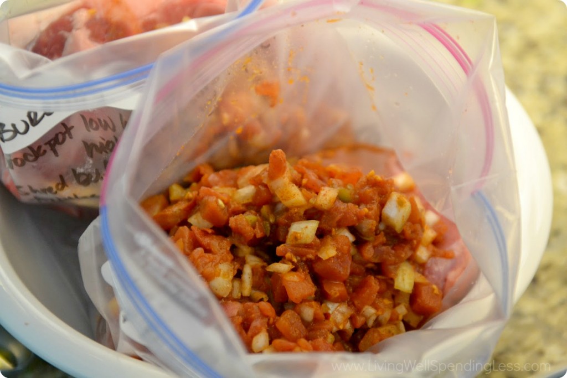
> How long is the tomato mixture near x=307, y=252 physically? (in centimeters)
11.9
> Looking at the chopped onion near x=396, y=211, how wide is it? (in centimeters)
1.1
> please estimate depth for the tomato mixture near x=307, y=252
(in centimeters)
30.4
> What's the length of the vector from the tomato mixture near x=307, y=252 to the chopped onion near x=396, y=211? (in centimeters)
4.1
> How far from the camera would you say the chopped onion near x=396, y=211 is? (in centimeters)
31.9
